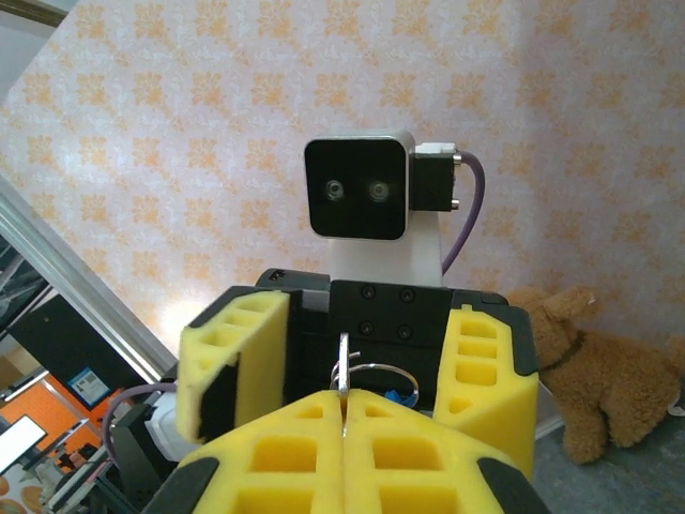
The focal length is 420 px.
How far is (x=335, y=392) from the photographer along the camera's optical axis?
0.087m

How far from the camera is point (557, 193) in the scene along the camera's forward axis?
1.992 feet

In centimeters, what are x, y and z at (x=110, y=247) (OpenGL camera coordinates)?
(-40.6, 1.0, -71.5)

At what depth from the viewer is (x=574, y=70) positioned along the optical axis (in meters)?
0.562

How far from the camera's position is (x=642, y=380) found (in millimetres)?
501

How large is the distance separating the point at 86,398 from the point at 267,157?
652mm

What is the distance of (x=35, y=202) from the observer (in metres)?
0.709

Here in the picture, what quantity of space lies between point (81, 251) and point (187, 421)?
0.748 meters

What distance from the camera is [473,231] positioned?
636mm

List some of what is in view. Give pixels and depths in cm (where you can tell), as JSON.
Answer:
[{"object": "purple-grey cable", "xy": [474, 209]}, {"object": "black screwed block", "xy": [385, 311], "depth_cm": 17.3}]

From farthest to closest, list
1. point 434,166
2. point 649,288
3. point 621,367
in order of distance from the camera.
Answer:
point 649,288 → point 621,367 → point 434,166

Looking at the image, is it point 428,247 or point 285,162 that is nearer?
point 428,247

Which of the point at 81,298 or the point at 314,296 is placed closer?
the point at 314,296

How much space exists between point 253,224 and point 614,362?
540 millimetres

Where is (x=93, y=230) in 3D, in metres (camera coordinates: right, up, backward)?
(-0.433, 0.039, -0.710)

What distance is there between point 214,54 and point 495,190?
1.501 feet

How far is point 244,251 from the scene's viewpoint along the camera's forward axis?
687 millimetres

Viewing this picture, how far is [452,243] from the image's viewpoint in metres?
0.644
